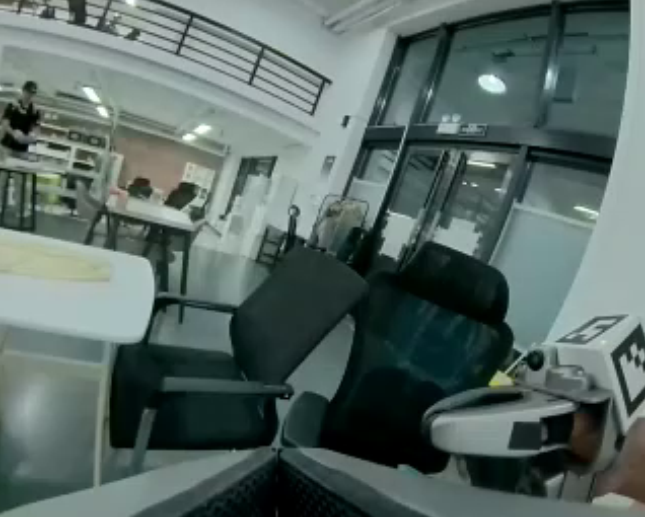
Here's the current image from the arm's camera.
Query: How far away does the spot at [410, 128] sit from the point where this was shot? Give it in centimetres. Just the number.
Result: 415
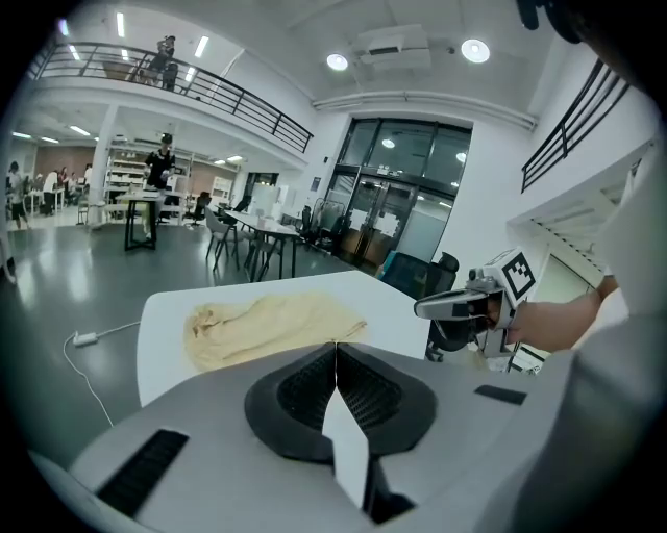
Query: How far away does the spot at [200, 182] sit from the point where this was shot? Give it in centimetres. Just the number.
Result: 459
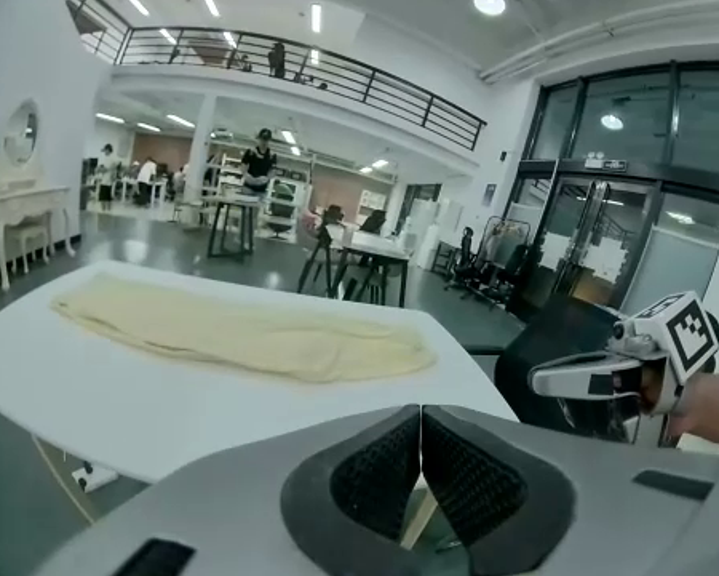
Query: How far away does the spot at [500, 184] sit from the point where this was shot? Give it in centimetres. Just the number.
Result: 383
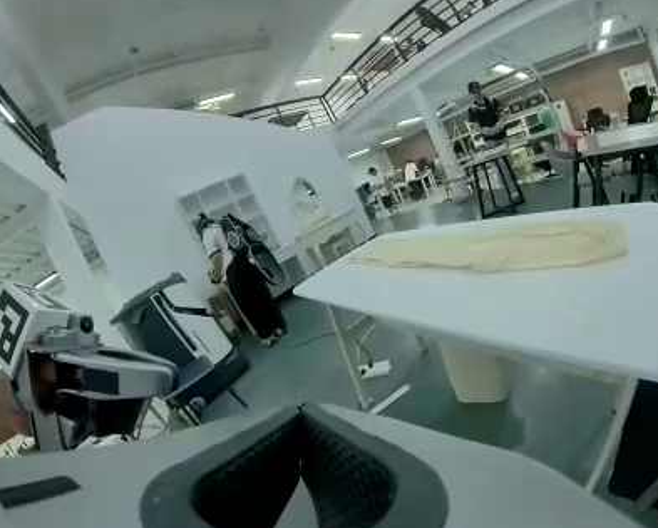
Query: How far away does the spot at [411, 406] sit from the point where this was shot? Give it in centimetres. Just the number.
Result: 112
